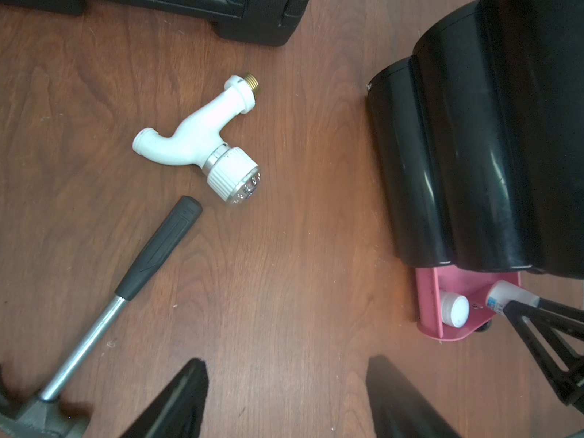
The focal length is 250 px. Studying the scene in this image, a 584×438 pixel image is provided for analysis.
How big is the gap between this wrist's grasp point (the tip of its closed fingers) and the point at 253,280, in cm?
12.5

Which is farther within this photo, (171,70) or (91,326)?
(171,70)

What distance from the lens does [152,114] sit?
0.628 feet

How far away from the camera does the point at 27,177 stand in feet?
0.515

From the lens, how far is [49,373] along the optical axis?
152 millimetres

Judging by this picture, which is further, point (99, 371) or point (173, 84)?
point (173, 84)

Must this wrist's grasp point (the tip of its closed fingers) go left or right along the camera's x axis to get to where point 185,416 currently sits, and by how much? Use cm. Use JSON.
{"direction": "left", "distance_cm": 3.2}

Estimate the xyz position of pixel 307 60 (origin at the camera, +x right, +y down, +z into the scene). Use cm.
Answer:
(1.6, -15.6, 26.1)

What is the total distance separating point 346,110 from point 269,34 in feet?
0.354

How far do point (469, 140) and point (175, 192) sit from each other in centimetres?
23.6

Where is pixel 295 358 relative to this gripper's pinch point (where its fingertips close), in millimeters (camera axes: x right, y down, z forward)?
(4, 69, 132)

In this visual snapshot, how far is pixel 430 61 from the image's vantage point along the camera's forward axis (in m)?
0.210

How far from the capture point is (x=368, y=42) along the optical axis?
0.303 m

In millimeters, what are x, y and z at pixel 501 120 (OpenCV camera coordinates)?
(155, -68, 184)

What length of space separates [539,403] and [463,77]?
1.695 feet

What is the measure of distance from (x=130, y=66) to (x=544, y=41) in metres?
0.278

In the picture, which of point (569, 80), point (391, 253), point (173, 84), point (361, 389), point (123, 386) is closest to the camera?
point (569, 80)

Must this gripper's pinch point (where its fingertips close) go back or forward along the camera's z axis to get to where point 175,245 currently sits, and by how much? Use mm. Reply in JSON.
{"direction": "forward", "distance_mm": 88}

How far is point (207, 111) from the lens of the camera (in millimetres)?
190

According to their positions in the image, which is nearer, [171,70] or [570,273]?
[570,273]

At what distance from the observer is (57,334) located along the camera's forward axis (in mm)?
156

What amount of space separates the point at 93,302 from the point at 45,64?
0.507ft

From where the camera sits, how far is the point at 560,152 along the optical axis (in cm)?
15.3

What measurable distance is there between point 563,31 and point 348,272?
0.215 metres

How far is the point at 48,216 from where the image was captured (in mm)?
159

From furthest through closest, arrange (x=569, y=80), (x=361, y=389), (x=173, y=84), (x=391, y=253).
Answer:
(x=391, y=253), (x=361, y=389), (x=173, y=84), (x=569, y=80)

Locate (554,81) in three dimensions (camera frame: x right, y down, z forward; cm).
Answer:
(15.8, -7.7, 15.1)
